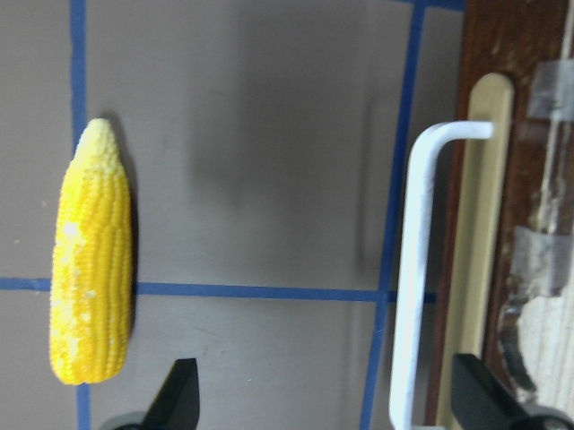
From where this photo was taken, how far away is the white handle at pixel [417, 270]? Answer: It's 193 mm away.
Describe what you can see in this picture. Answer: A yellow toy ear of corn lies on a grey surface with blue lines, to the left of a white bar handle attached to a brown object with a beige strip, and two dark gripper fingertips show at the bottom edge.
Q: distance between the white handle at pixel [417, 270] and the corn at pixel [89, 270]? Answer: Just about 208 mm.
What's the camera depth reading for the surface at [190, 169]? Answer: 315 mm or so.
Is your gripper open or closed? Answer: Open
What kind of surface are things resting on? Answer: A grey surface with blue grid lines
